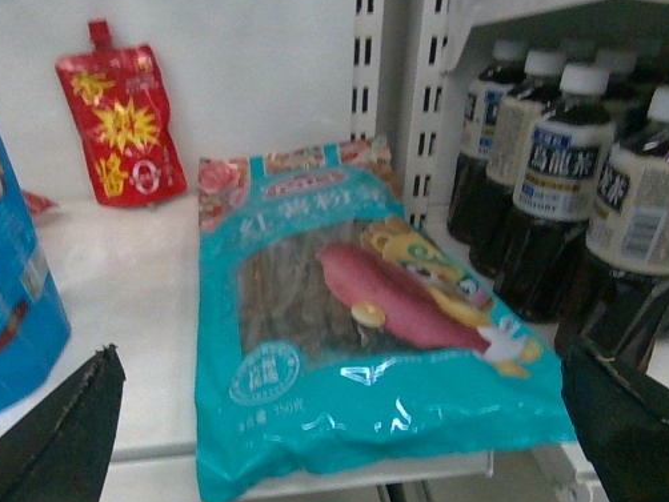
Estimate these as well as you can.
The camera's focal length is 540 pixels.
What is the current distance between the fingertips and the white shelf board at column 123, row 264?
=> Around 38.1 cm to the white shelf board at column 123, row 264.
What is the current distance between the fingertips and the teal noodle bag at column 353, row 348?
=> Around 19.5 cm to the teal noodle bag at column 353, row 348.
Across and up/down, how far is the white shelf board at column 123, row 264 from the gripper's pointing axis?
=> Aligning the claw with the white shelf board at column 123, row 264 in the gripper frame takes 14.7 cm left and 16.7 cm down.
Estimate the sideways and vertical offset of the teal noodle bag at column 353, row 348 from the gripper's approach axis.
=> To line the gripper up with the teal noodle bag at column 353, row 348 in its own frame, it should move 2.7 cm right and 12.2 cm down.
